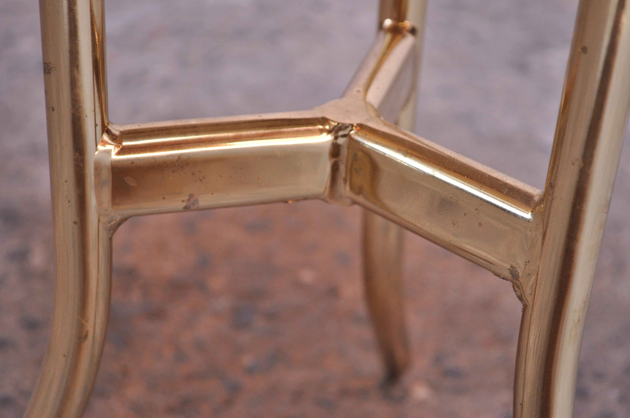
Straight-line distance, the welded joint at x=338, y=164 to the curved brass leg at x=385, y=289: 178 mm.
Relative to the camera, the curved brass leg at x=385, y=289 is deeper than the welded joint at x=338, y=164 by 169 mm.
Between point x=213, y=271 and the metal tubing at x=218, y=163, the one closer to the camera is the metal tubing at x=218, y=163.
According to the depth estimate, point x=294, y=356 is 537 mm from the camera.
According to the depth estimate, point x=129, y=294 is 573 mm from the camera.
